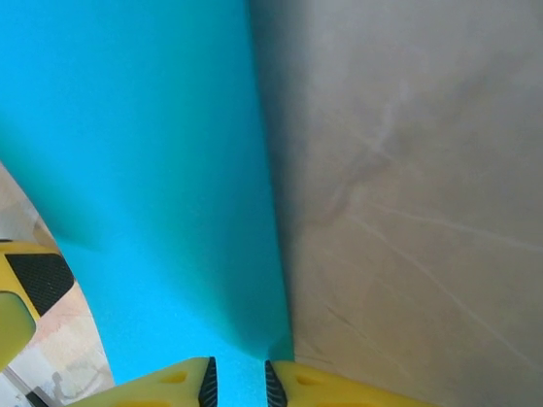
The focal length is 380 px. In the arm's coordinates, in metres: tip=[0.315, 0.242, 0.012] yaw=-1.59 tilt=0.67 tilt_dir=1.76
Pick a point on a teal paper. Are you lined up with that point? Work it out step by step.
Teal paper: pixel (117, 105)
Where the gripper would land, going straight down: (253, 366)
Error right in the picture ≈ -0.034 m
Error up in the picture ≈ 0.059 m
Picture right, in the arm's axes = (cos(yaw), sin(yaw)) = (cos(-1.59), sin(-1.59)) = (-0.019, -1.000)
Picture up, in the arm's axes = (-sin(yaw), cos(yaw)) = (1.000, -0.019)
Move = error right × picture right + error up × picture up = -0.034 × (-0.019, -1.000) + 0.059 × (1.000, -0.019) = (0.060, 0.033) m
Goal = tip + move = (0.315, 0.242) + (0.060, 0.033) = (0.375, 0.275) m
Length of the move = √(0.060² + 0.033²) = 0.068 m
Lined up (within 0.02 m)? 0.068 ≥ 0.02, so no
